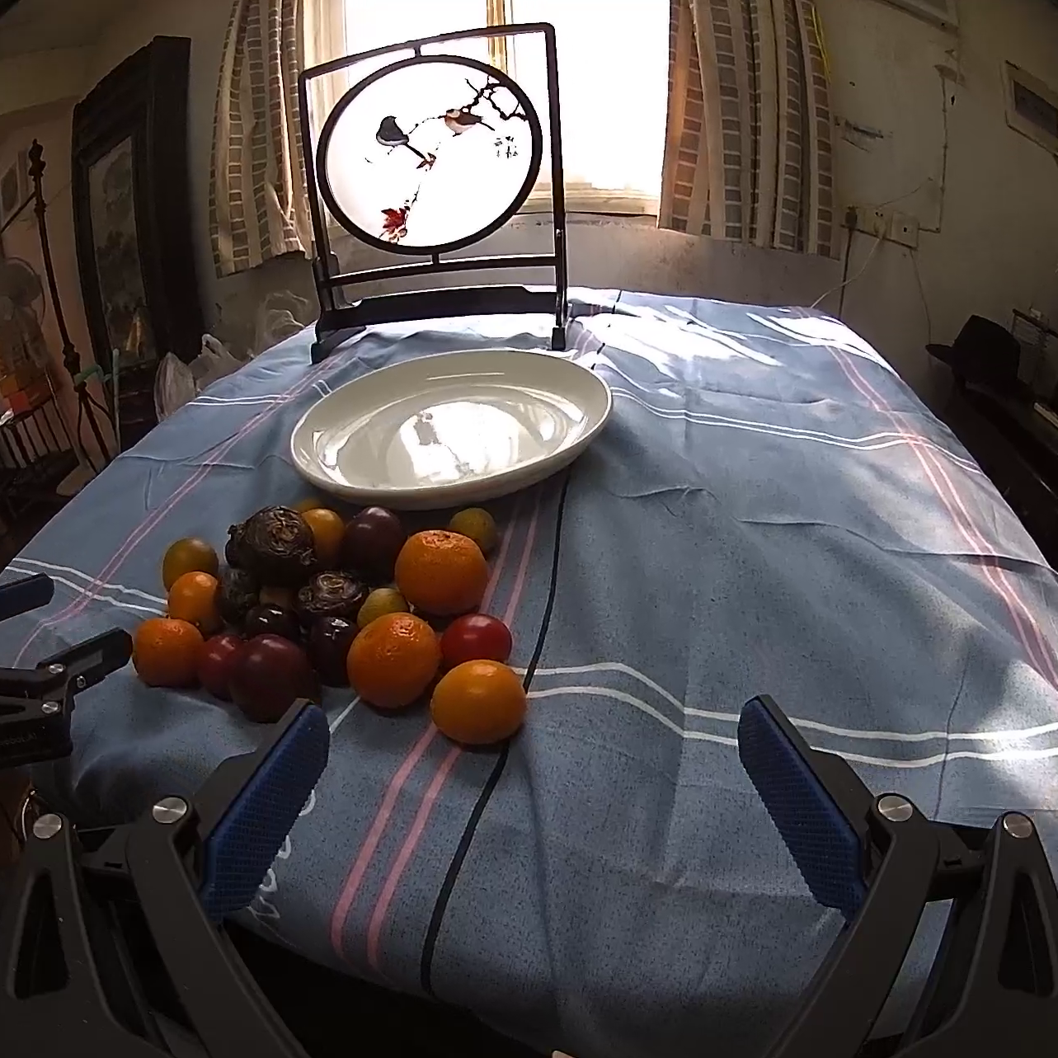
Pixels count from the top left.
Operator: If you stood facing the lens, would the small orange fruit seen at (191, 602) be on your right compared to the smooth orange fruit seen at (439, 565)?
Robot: yes
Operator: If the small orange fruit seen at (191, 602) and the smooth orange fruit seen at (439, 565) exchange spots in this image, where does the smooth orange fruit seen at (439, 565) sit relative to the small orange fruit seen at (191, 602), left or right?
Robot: left
